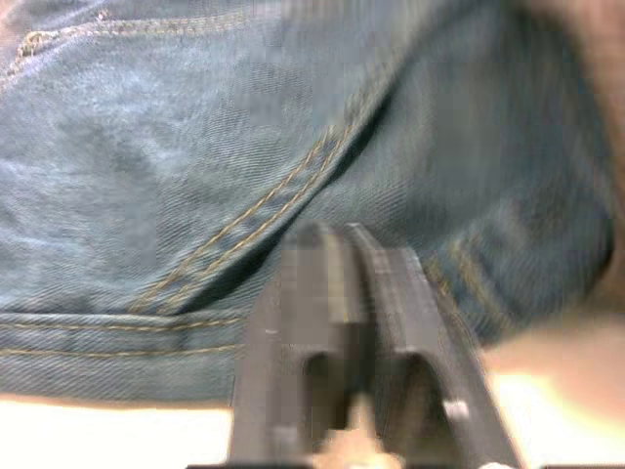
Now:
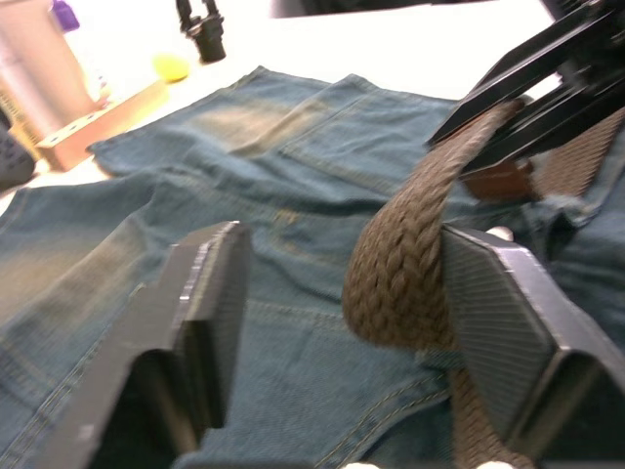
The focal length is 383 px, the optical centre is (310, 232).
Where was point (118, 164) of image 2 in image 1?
out of view
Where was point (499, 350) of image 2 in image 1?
on the gripper
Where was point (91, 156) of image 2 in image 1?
out of view
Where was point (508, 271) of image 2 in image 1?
on the gripper
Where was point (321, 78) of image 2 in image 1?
out of view
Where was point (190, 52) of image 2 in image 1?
out of view
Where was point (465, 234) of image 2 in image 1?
on the gripper
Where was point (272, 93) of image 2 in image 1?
out of view
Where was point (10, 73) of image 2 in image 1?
out of view
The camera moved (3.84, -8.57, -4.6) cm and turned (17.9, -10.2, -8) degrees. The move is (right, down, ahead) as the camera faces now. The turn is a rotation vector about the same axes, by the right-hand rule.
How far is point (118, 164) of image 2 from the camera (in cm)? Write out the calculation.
Same point in image 1: out of view, so can't triangulate
Estimated depth ≈ 41.0 cm
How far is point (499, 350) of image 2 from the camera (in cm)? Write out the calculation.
Same point in image 1: it moves with the camera, so can't triangulate
Estimated depth ≈ 6.8 cm
